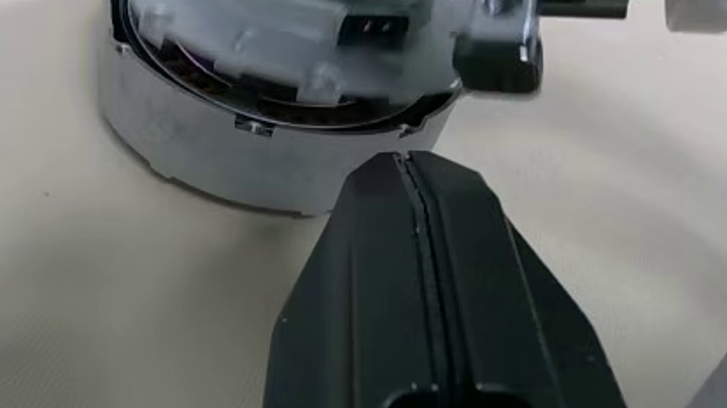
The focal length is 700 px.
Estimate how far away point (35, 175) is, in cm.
15.4
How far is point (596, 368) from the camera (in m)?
0.06
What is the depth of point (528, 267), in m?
0.07
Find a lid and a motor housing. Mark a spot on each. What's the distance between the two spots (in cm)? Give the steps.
Lid: at (286, 2), depth ~ 14.7 cm
Motor housing: at (181, 125), depth ~ 14.8 cm
Offset across the image ~ 3.4 cm
Depth offset = 14.8 - 14.7 = 0.1 cm
Distance = sqrt(offset across the image**2 + depth offset**2) = sqrt(3.4**2 + 0.1**2) = 3.4 cm
